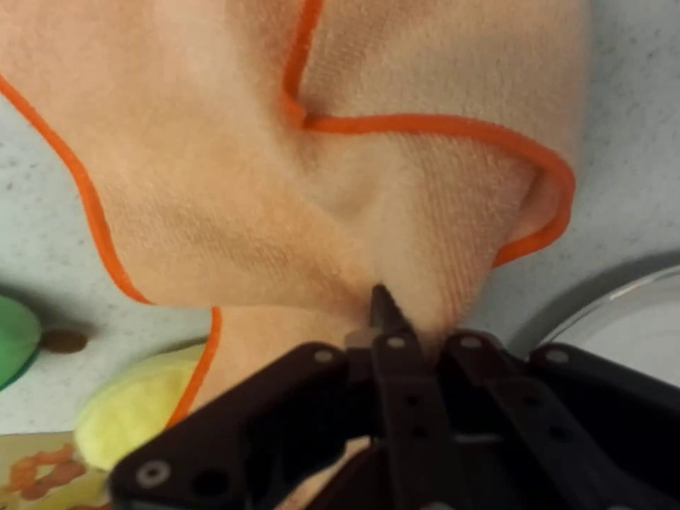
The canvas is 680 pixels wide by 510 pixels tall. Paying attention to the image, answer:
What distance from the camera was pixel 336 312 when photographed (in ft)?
0.587

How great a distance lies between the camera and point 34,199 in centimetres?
19.6

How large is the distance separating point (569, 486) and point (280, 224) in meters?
0.119

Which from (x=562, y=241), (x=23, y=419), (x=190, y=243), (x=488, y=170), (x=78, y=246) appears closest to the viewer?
(x=488, y=170)

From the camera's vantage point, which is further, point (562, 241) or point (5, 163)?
point (562, 241)

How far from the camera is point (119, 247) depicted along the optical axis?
0.179 meters

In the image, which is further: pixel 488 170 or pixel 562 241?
pixel 562 241

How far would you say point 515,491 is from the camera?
0.086 m

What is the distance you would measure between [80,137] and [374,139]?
0.333 feet

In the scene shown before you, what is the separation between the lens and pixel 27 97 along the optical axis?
0.553ft

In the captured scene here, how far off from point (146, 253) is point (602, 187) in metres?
0.180

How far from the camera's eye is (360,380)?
0.122 metres

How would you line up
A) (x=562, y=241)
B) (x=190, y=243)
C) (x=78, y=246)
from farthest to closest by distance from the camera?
(x=562, y=241) > (x=78, y=246) > (x=190, y=243)

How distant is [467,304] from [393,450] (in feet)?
0.233

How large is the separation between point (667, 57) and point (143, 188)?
18.7 centimetres

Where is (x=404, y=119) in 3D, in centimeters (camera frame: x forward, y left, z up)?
(15.3, -1.9, 3.9)

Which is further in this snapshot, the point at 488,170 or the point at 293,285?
the point at 293,285

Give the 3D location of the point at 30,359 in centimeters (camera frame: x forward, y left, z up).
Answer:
(21.9, 13.6, -4.6)

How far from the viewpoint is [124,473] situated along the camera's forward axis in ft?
0.272

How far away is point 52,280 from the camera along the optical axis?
218 mm

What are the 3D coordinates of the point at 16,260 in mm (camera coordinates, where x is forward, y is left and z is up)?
(210, 136, -2)

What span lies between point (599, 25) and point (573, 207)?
2.84 inches

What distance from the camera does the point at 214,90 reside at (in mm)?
164
